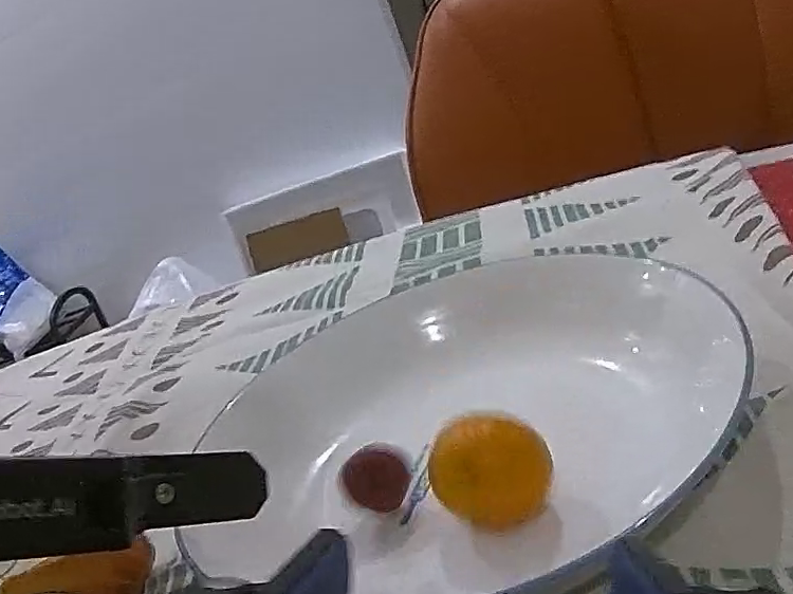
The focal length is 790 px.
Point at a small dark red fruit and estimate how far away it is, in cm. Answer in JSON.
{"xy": [375, 477], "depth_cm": 28.3}
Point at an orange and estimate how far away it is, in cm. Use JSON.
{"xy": [492, 468], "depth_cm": 24.1}
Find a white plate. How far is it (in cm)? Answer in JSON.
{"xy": [666, 318], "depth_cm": 29.5}
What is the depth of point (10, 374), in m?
0.626
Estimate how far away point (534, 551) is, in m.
0.244
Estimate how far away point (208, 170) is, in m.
1.799
